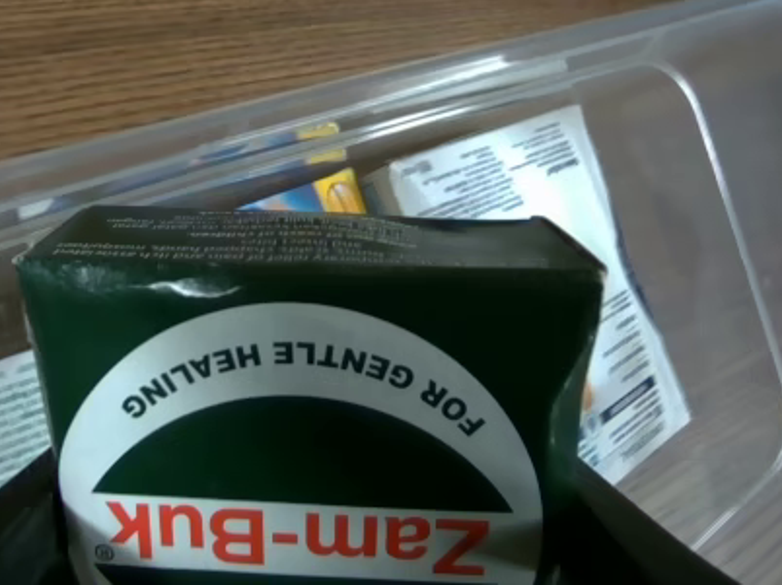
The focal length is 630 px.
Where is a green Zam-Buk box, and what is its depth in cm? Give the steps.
Position in the image: (312, 370)
Opposite edges: (45, 395), (578, 395)
Size in the image = 578 - 45 = 533 px
True size: about 5.7 cm
Depth = focal length * true size / size in the image = 630 * 5.7 / 533 = 6.7 cm
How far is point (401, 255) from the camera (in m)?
0.07
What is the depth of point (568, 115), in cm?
19.1
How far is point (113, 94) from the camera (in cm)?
17.6
